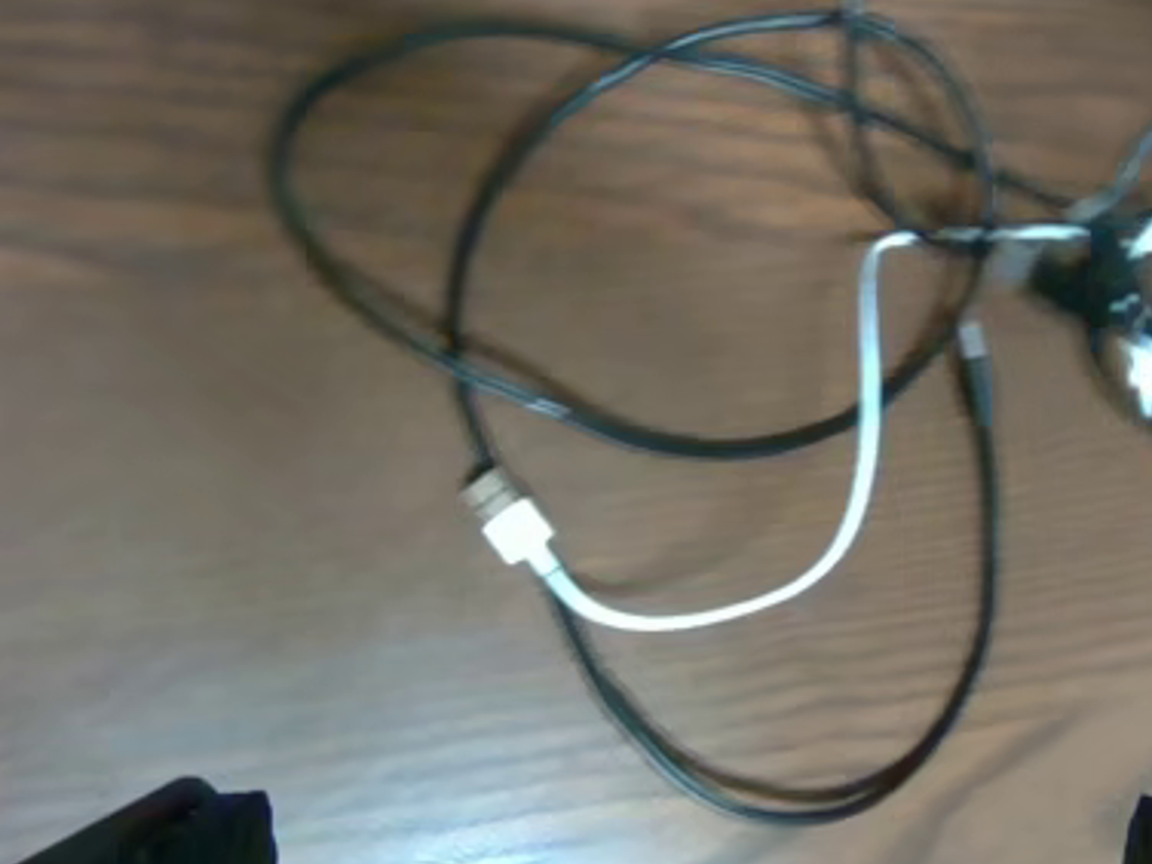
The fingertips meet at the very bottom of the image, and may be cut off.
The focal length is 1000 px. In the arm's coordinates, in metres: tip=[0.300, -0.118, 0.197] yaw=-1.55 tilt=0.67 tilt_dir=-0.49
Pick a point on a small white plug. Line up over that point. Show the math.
Small white plug: pixel (510, 519)
Where the gripper would land: (442, 679)
Error right in the image ~ 0.017 m
Error up in the image ~ 0.047 m
Image right, in the arm's axes = (cos(yaw), sin(yaw)) = (cos(-1.55), sin(-1.55)) = (0.021, -1.000)
Image up, in the arm's axes = (-sin(yaw), cos(yaw)) = (1.000, 0.021)
Move = error right * image right + error up * image up = 0.017 * (0.021, -1.000) + 0.047 * (1.000, 0.021) = (0.047, -0.016) m
Target = tip + move = (0.300, -0.118) + (0.047, -0.016) = (0.347, -0.134) m
Length of the move = sqrt(0.047**2 + (-0.016)**2) = 0.050 m
Lined up to begin with (within 0.02 m)? 0.050 >= 0.02, so no
